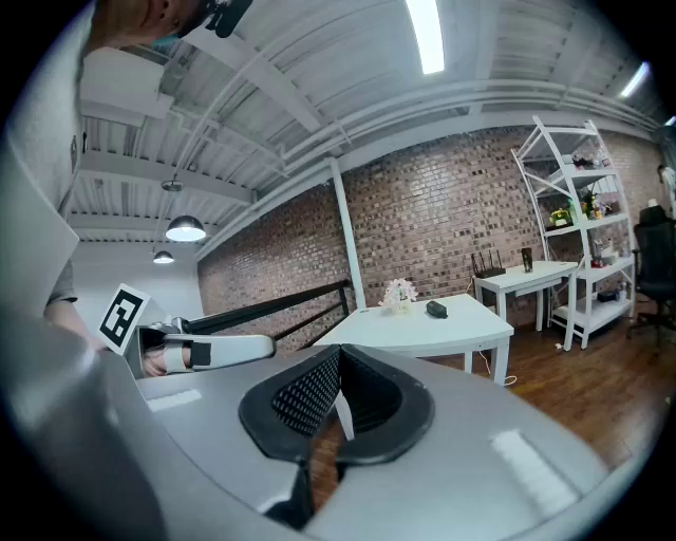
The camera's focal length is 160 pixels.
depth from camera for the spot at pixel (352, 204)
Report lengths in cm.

185.3 centimetres.

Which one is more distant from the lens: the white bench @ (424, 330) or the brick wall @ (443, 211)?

The brick wall.

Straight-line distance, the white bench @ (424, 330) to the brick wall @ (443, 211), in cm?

136.4 centimetres.

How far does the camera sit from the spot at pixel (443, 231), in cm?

143.0 centimetres.

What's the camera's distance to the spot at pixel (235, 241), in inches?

120.2 inches.

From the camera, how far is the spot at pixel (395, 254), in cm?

166.2 centimetres.

